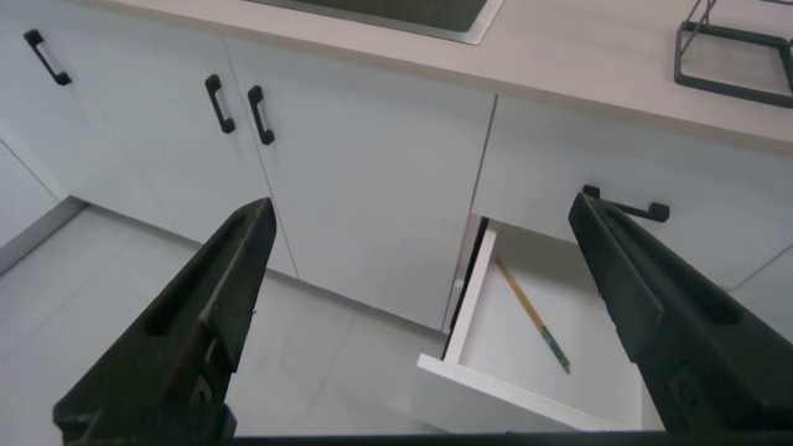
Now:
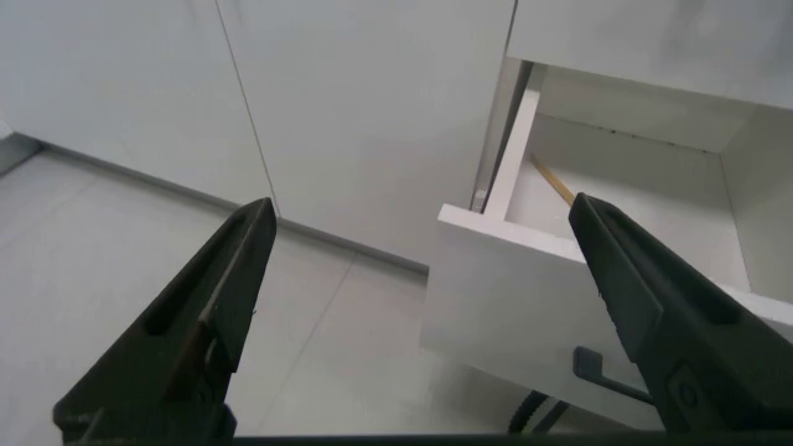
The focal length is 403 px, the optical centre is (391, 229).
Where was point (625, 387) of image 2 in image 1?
out of view
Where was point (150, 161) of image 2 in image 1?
[189, 230]
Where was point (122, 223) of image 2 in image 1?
[164, 276]
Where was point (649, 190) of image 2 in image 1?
[581, 288]
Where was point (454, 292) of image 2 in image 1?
[430, 396]
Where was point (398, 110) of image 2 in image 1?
[394, 237]
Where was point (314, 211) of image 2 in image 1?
[327, 280]
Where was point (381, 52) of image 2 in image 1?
[382, 205]
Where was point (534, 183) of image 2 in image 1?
[496, 283]
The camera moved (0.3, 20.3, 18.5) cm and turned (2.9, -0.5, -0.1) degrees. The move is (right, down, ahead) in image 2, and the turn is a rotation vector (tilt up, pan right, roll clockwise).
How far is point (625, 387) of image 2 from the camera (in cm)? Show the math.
Match in image 1: out of view, so can't triangulate
Estimated depth ≈ 33.6 cm
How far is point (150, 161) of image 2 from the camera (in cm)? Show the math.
Match in image 1: (189, 230)
Lens distortion: small
With the camera's turn undone = (189, 230) rotated by (-2.9, 0.5, 0.1) degrees = (193, 250)
Shift in y = 250 - 161 = 89 px
Pixels from centre = 250 - 229 = 21 px
Depth = (focal length * move down - pixels from centre * move ahead) / shift = (403 * 20.3 - 21 * 18.5) / 89 = (8180.9 - 388.5) / 89 = 7792.4 / 89 = 87.6 cm
